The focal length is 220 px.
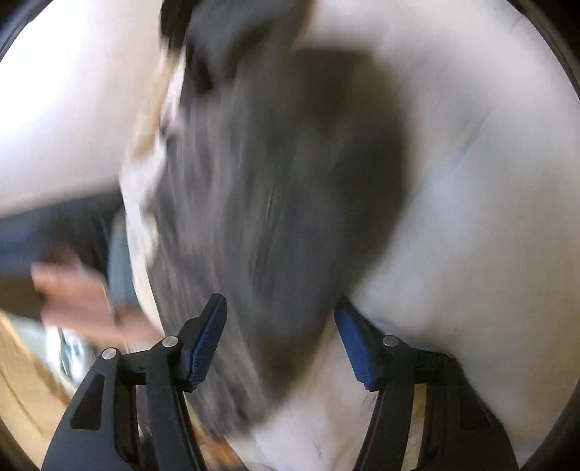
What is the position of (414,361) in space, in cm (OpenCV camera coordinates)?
(4.5, 4.2, 6.0)

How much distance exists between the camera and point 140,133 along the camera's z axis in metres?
0.872

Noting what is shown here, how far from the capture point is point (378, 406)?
4.7 cm

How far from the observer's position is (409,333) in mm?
80

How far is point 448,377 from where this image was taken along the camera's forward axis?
0.051 metres

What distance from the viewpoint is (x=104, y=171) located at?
120.6 cm

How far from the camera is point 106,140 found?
43.28 inches

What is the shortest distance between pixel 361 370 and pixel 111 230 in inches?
46.26

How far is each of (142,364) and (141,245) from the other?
733 millimetres

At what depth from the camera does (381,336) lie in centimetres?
7.6

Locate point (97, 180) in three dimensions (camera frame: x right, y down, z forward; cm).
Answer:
(-139.5, -45.9, 119.5)

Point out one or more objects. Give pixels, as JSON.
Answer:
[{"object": "pants", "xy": [283, 188]}]

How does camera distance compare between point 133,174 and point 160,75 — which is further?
point 133,174

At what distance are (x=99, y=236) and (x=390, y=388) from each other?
1206 millimetres

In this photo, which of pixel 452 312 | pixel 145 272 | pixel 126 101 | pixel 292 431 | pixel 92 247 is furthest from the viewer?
pixel 126 101

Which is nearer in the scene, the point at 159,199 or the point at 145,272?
the point at 159,199

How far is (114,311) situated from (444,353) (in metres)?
0.799

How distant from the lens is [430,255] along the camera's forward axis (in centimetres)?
7.4
